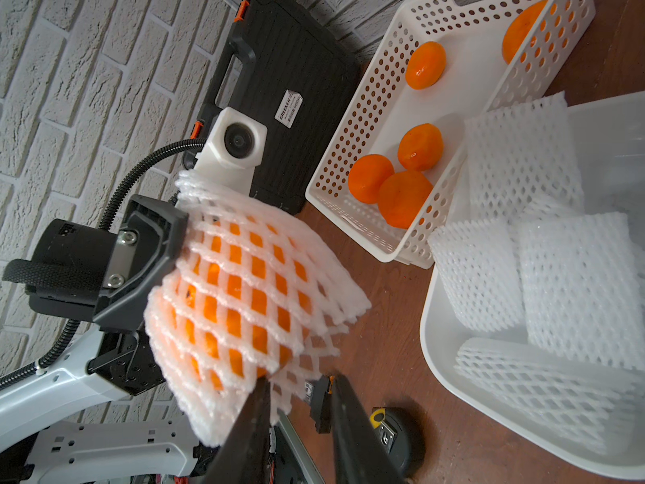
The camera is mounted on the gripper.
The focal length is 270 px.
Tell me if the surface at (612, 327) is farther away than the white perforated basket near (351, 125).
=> no
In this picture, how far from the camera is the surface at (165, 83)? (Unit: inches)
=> approx. 21.8 in
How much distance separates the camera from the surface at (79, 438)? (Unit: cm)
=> approx. 33.8 cm
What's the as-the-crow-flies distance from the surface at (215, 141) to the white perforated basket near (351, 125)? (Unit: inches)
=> approx. 14.2 in
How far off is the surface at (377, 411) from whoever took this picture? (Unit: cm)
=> approx. 33.1 cm
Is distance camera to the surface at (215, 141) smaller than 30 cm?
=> yes
